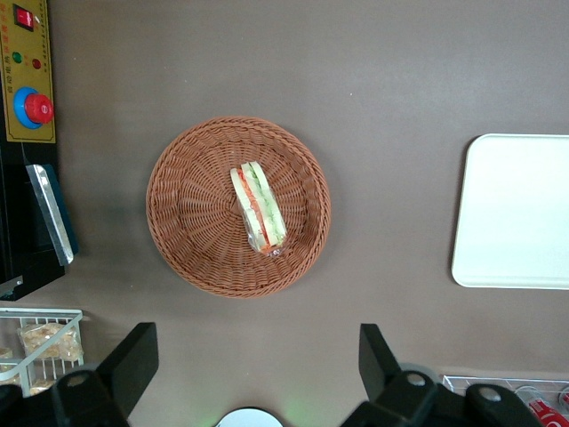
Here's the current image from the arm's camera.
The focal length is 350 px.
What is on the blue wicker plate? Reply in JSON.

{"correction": "The wicker plate is brown, not blue.", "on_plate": "a wrapped sandwich"}

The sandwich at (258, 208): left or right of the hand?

left

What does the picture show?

An overhead view of a gray table with a wrapped sandwich on a round woven plate, a white tray to the right, a black and yellow machine to the left, and a white wire basket of packaged food at the lower left.

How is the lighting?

Even and fairly soft

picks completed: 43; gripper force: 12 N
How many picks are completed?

43 picks are completed.

